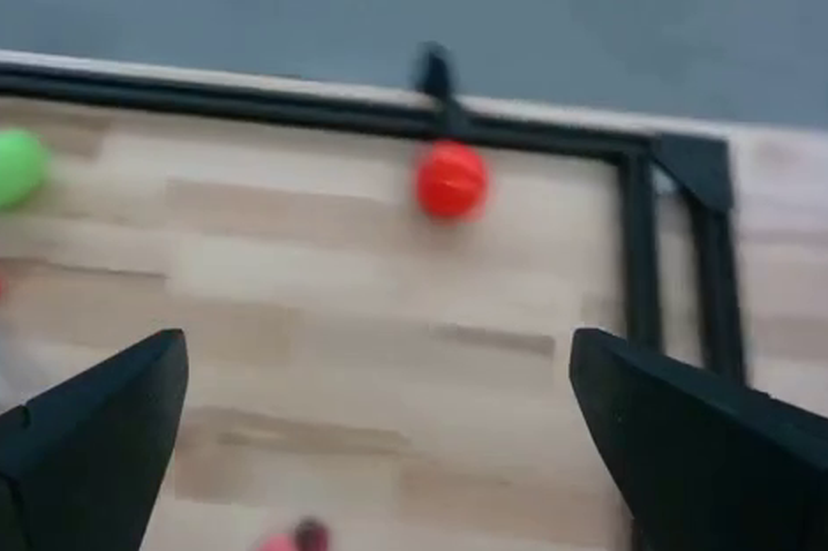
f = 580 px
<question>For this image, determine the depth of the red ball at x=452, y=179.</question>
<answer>Approximately 39 centimetres</answer>
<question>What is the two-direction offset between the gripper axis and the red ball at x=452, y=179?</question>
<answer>6 centimetres right; 3 centimetres down</answer>
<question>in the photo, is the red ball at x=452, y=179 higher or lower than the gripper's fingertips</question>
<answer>Higher</answer>
